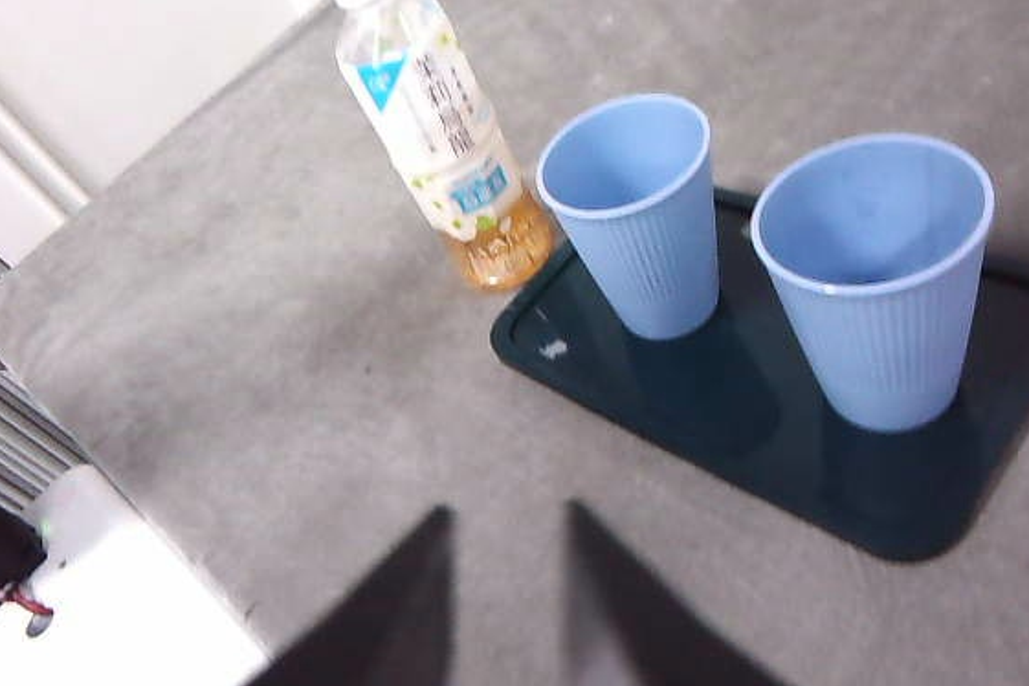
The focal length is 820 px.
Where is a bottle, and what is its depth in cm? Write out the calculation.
Position in the image: (398, 54)
Edge pixels: (386, 149), (487, 99)
Size in pixels = √((487 − 386)² + (149 − 99)²) = 113 px
Real size ≈ 6.0 cm
Distance = focal length × real size / size in pixels = 820 × 6.0 / 113 = 43.5 cm
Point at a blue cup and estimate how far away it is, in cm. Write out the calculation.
Position in the image: (870, 228)
Edge pixels: (834, 405), (889, 134)
Size in pixels = √((889 − 834)² + (405 − 134)²) = 277 px
Real size ≈ 11.5 cm
Distance = focal length × real size / size in pixels = 820 × 11.5 / 277 = 34.0 cm
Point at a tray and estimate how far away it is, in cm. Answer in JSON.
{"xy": [723, 397], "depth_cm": 40.5}
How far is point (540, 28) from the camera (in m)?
0.697
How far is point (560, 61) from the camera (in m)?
0.654
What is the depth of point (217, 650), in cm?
42.9
